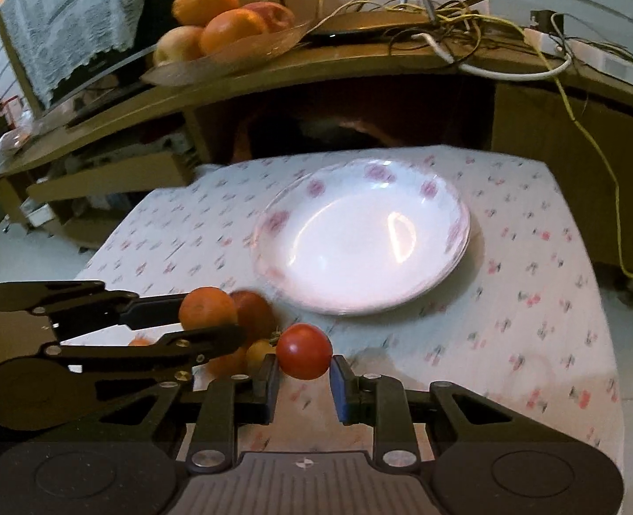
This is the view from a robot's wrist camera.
Point to an orange. [207, 310]
